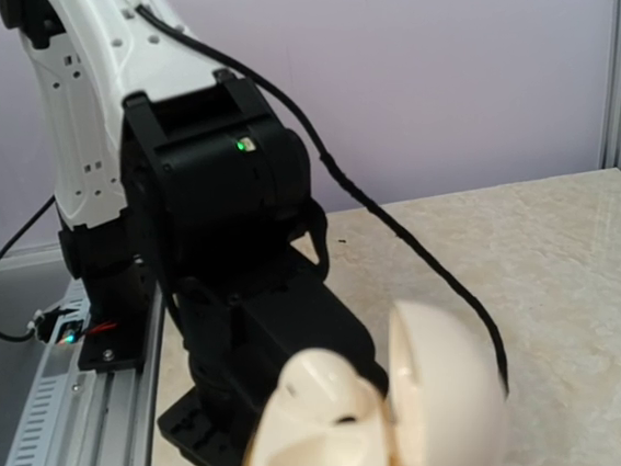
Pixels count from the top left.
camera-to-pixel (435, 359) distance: 8 cm
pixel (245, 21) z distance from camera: 71 cm
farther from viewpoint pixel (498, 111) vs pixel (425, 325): pixel (498, 111)
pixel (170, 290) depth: 25 cm
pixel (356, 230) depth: 74 cm
